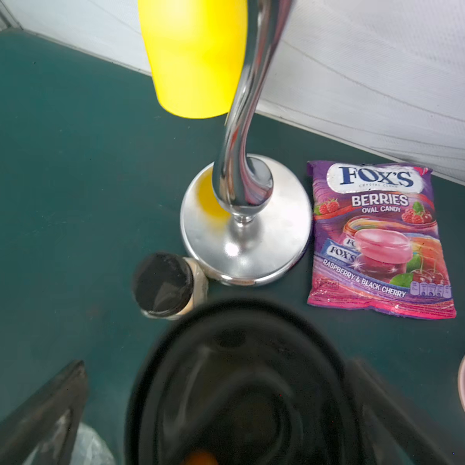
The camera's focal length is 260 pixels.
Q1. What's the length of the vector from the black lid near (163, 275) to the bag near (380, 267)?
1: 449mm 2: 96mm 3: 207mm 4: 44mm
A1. 3

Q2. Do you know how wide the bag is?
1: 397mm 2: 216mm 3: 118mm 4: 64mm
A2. 3

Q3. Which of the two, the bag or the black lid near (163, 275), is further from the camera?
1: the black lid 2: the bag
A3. 2

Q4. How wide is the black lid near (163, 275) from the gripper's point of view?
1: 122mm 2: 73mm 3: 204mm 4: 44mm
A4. 4

